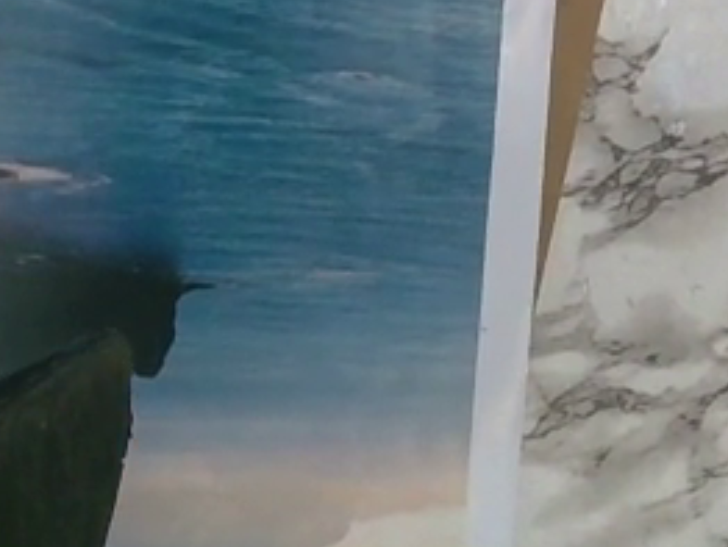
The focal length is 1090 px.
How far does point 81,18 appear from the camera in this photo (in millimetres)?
293

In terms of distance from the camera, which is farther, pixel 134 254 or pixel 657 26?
pixel 657 26

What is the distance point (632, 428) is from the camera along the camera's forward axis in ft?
1.16

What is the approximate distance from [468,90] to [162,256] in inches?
3.89

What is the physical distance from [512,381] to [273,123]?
107 mm

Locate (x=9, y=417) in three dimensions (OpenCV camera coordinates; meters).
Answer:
(-0.036, 0.015, 0.119)

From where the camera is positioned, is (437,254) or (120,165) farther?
(437,254)

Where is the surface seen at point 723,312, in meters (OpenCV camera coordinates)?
(0.121, 0.013, 0.354)

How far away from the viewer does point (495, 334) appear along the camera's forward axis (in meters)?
0.33

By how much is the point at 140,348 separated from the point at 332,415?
0.06 metres

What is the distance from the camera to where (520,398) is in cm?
33.8

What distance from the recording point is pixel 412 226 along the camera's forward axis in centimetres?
32.2

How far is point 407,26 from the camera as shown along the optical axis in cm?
31.1

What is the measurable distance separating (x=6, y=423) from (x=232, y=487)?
0.21 meters

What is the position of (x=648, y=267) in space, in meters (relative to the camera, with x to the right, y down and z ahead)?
(0.092, -0.002, 0.345)

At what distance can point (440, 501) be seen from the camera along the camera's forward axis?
13.38 inches

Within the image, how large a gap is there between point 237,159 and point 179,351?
2.20 inches

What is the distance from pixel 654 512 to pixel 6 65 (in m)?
0.24

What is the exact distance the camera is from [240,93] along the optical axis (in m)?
0.30

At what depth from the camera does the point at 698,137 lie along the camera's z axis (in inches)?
13.43
